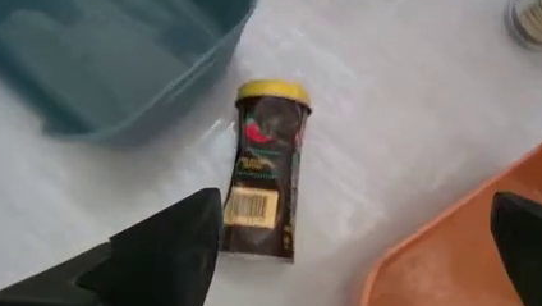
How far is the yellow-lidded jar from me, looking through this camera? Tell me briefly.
From the lens, the yellow-lidded jar is about 24.4 cm away.
